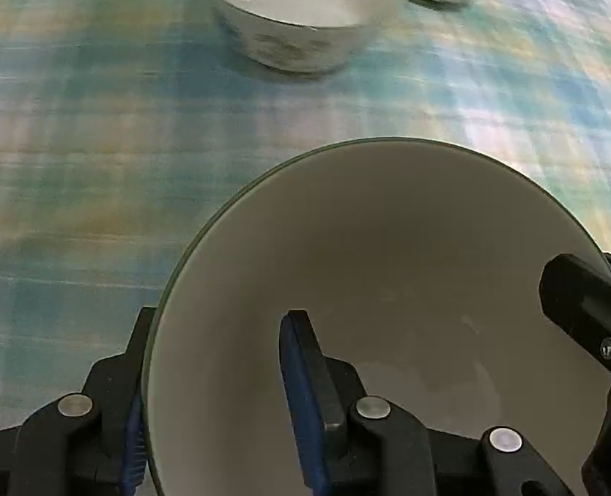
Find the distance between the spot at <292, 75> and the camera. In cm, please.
27.5 centimeters
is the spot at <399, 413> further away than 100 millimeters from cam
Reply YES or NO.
NO
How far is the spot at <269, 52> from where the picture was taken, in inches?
8.9 inches
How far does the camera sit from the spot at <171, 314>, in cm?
8.9 centimeters
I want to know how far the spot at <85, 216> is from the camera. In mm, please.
211 millimeters
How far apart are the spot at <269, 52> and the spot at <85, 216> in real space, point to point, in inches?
5.2 inches
